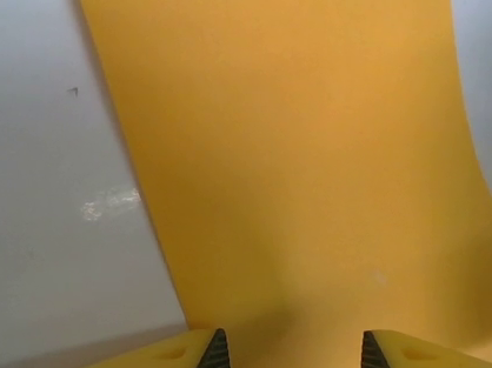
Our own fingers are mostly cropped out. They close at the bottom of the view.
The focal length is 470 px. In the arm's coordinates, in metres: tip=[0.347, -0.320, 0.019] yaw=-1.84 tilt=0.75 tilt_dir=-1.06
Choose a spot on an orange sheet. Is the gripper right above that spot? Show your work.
Orange sheet: at (274, 38)
Going straight down, the gripper lands at: (269, 338)
Gap right in the image ≈ 0.000 m
Gap up in the image ≈ 0.066 m
Image right, in the arm's axes = (cos(yaw), sin(yaw)) = (cos(-1.84), sin(-1.84)) = (-0.266, -0.964)
Image up, in the arm's axes = (-sin(yaw), cos(yaw)) = (0.964, -0.266)
Move = gap right × image right + gap up × image up = 0.000 × (-0.266, -0.964) + 0.066 × (0.964, -0.266) = (0.064, -0.018) m
Goal = tip + move = (0.347, -0.320) + (0.064, -0.018) = (0.411, -0.338) m
Length of the move = √(0.064² + (-0.018)²) = 0.066 m
Lined up (within 0.02 m)? 0.066 ≥ 0.02, so no
